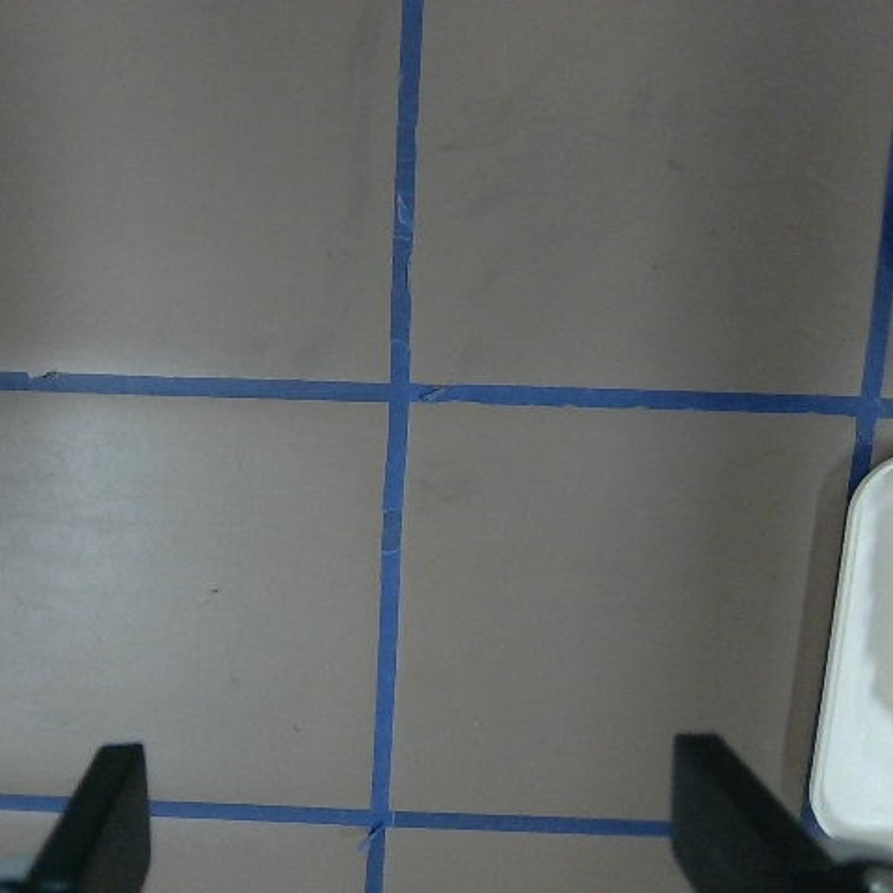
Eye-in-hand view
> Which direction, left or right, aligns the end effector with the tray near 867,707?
right
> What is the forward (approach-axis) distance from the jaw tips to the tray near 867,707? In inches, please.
11.4
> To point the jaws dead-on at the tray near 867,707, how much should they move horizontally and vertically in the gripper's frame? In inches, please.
right 10.6, then down 4.5
